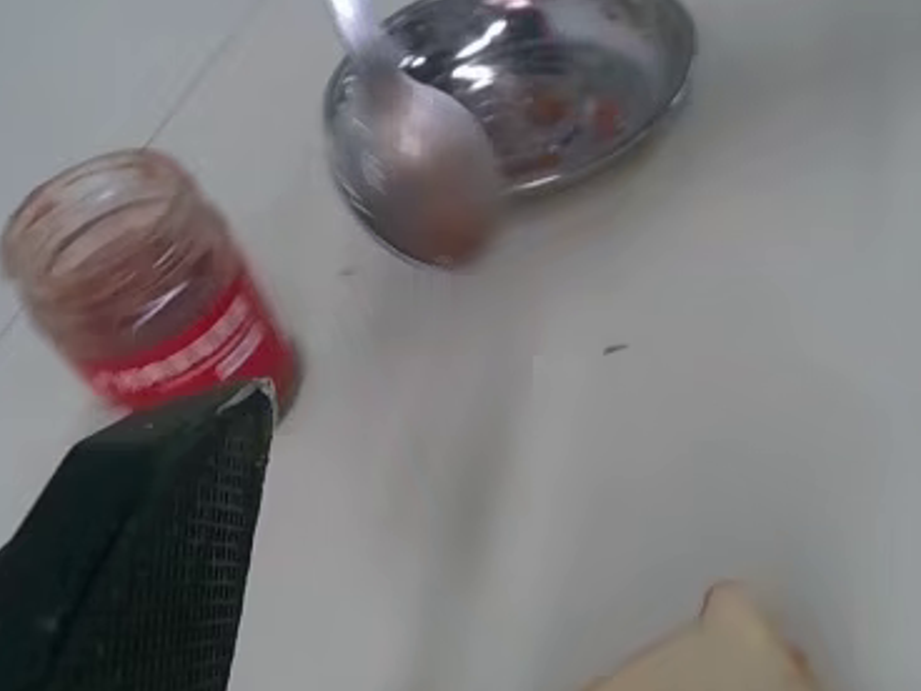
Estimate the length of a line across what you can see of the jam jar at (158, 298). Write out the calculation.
Actual size ≈ 5.3 cm
Endpoints: (64, 356), (240, 250)
Size in the image = √((240 - 64)² + (356 - 250)²) = 205 px
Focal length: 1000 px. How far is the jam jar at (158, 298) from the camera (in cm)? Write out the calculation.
Depth = focal length · actual size / size in the image = 1000 · 5.3 / 205 = 25.9 cm
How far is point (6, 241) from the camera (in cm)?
25.9
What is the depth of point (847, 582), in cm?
23.4
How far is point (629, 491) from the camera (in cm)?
26.4
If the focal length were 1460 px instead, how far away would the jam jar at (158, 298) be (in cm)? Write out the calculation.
Depth = focal length · actual size / size in the image = 1460 · 5.3 / 205 = 37.7 cm
